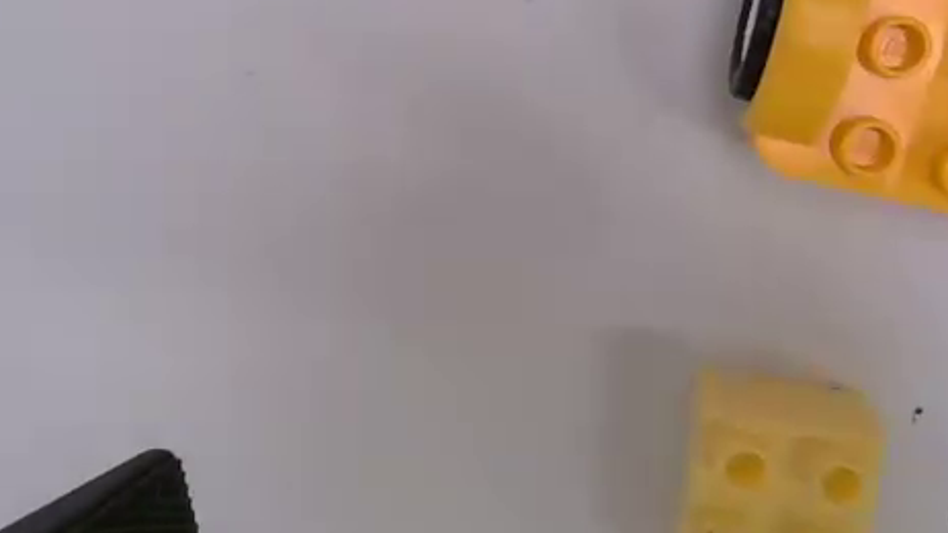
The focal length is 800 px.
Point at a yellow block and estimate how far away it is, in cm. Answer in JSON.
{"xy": [783, 497], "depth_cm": 13.8}
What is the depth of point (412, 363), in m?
0.165
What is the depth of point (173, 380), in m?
0.171
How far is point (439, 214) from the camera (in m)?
0.158
